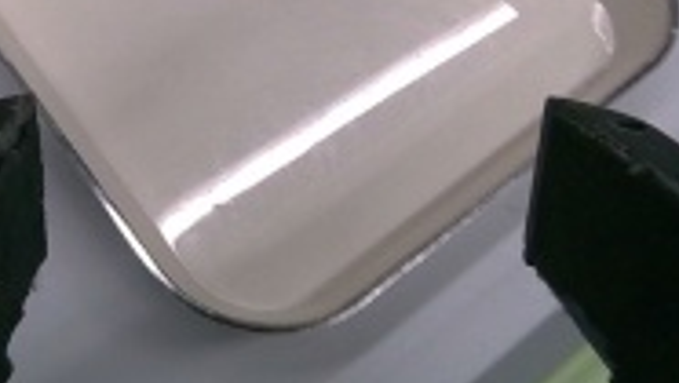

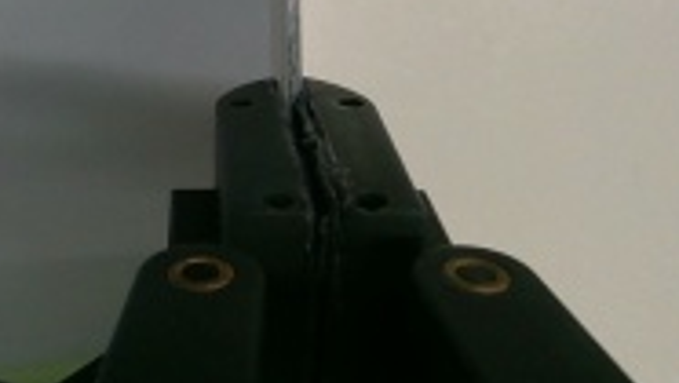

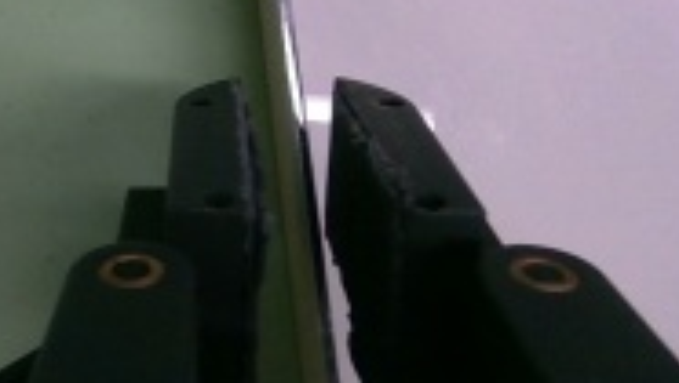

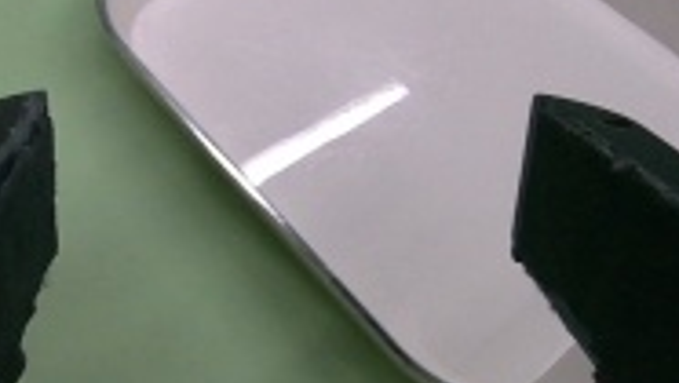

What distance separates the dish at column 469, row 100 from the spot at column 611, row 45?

5.6 centimetres

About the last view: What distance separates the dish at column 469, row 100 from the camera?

22.8 centimetres

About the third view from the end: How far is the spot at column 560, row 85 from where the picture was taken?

15.6 centimetres

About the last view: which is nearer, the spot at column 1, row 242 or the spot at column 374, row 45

the spot at column 1, row 242

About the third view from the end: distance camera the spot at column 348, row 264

7.6 centimetres

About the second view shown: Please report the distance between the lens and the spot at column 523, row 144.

14.8 centimetres

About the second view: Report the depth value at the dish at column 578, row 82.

15.9 centimetres

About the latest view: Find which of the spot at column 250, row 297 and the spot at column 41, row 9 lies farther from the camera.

the spot at column 41, row 9

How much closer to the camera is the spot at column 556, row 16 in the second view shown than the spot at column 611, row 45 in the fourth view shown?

9.2 centimetres

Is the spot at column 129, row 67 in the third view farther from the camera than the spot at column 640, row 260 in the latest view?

yes

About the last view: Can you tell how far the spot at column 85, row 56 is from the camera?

20.7 centimetres

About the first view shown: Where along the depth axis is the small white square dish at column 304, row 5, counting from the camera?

21.8 centimetres

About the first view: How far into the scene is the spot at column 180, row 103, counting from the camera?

20.2 centimetres

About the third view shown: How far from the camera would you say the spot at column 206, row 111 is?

9.5 centimetres

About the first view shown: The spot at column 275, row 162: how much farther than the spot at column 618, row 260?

11.1 centimetres

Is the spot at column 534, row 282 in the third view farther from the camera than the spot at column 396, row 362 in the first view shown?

no

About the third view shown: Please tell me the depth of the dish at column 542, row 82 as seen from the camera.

17.5 centimetres

